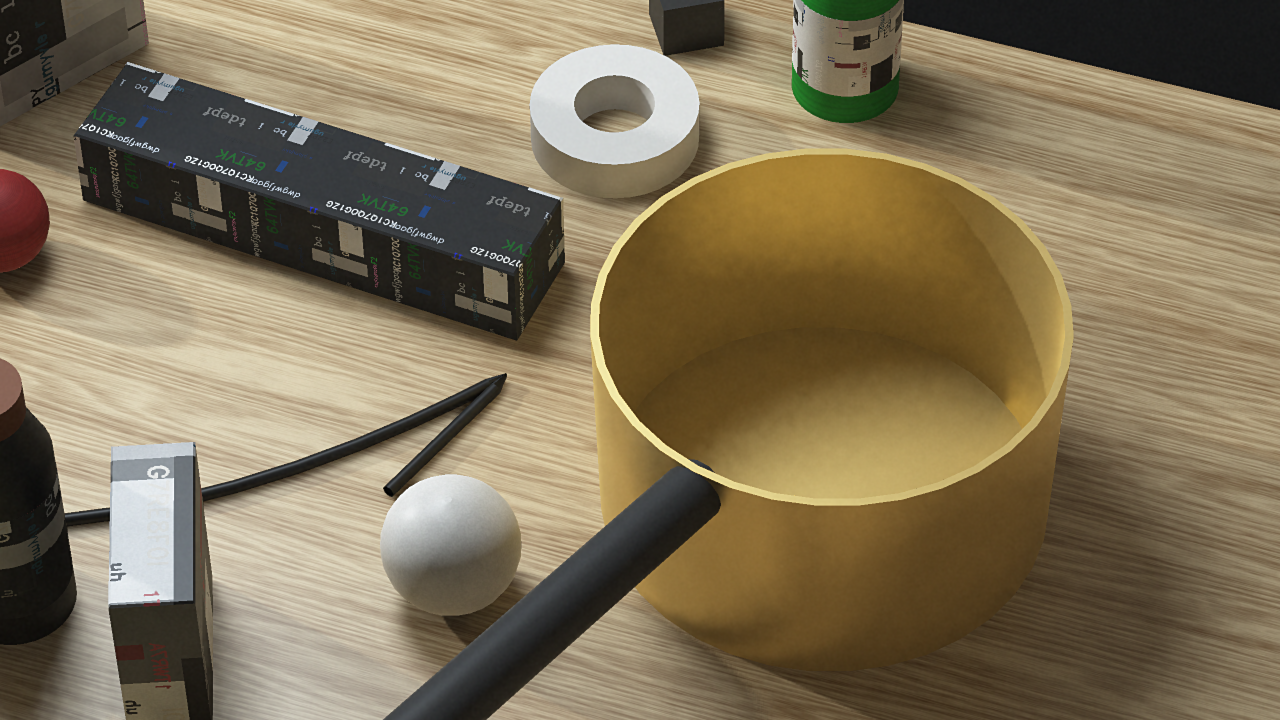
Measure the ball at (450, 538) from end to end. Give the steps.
Actual size ~ 5.0 cm
Edge pixels: (450, 475), (450, 615)
Size in the image = 615 - 475 = 140 px
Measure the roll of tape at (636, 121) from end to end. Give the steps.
Actual size ~ 6.6 cm
Edge pixels: (530, 121), (698, 121)
Size in the image = 698 - 530 = 168 px
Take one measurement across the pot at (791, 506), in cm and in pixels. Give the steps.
Actual size ~ 16.4 cm
Edge pixels: (595, 411), (1000, 607)
Size in the image = sqrt((1000 - 595)**2 + (607 - 411)**2) = 450 px
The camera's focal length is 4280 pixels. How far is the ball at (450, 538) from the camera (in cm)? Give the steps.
Depth = focal length * actual size / size in the image = 4280 * 5.0 / 140 = 152.9 cm
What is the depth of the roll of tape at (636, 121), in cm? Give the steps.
Depth = focal length * actual size / size in the image = 4280 * 6.6 / 168 = 168.1 cm
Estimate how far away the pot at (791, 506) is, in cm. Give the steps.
Depth = focal length * actual size / size in the image = 4280 * 16.4 / 450 = 156.0 cm
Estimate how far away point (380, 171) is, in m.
1.64
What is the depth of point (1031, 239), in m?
1.53
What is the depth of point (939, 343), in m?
1.61
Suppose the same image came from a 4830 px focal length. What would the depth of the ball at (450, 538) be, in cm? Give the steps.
Depth = focal length * actual size / size in the image = 4830 * 5.0 / 140 = 172.5 cm
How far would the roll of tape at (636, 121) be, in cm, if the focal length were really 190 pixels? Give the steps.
Depth = focal length * actual size / size in the image = 190 * 6.6 / 168 = 7.5 cm
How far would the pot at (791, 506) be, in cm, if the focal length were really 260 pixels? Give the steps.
Depth = focal length * actual size / size in the image = 260 * 16.4 / 450 = 9.5 cm
